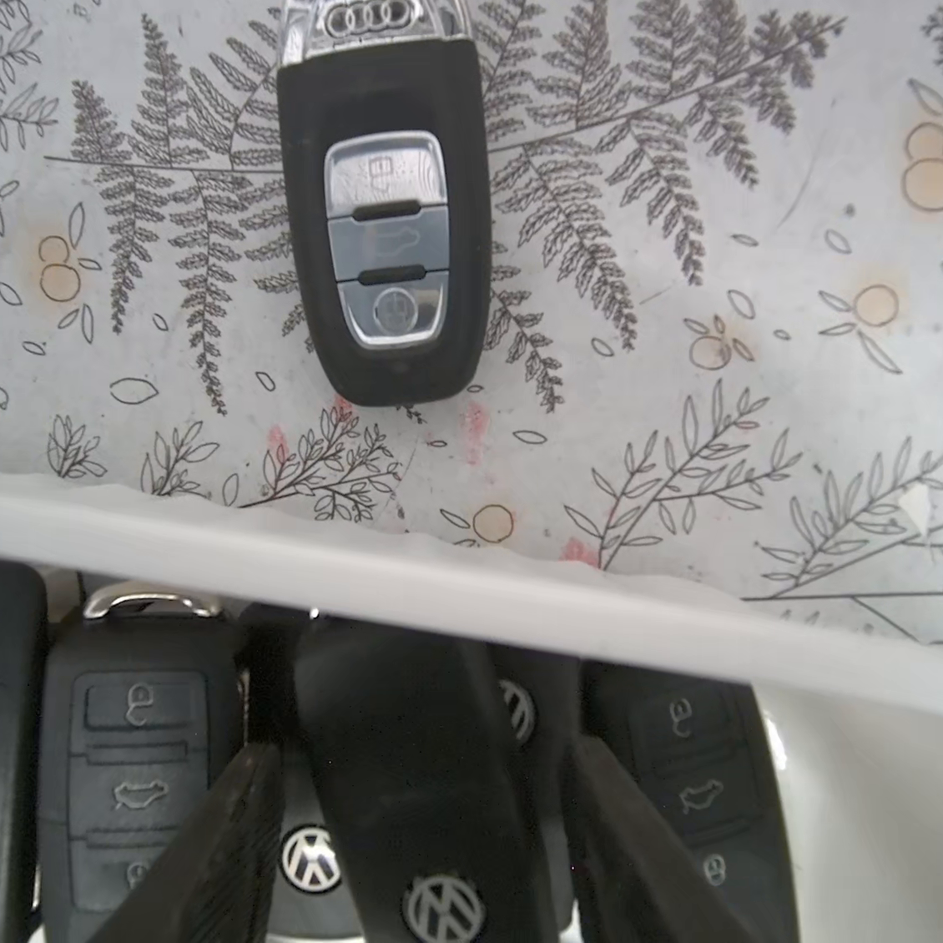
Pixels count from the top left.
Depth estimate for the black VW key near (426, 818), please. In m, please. 0.084
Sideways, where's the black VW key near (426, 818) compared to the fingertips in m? right by 0.002
